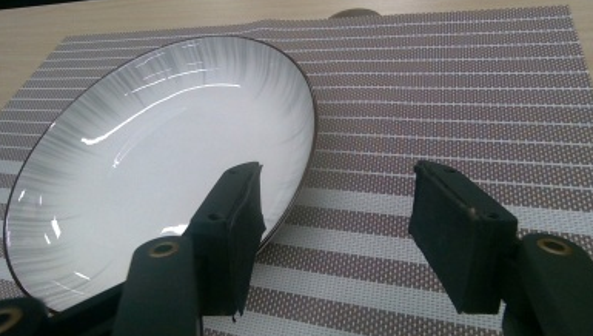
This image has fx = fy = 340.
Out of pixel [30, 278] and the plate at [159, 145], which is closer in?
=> pixel [30, 278]
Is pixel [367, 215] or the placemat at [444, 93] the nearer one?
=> pixel [367, 215]
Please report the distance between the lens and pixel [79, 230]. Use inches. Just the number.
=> 7.9
